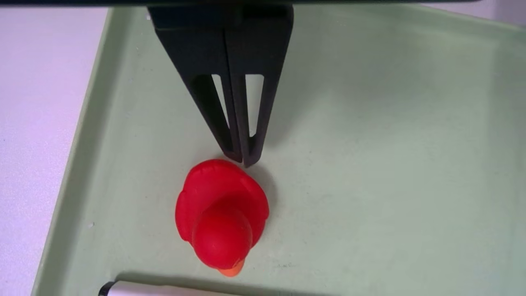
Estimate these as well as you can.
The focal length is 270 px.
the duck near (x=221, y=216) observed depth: 110 mm
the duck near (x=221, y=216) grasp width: 45 mm
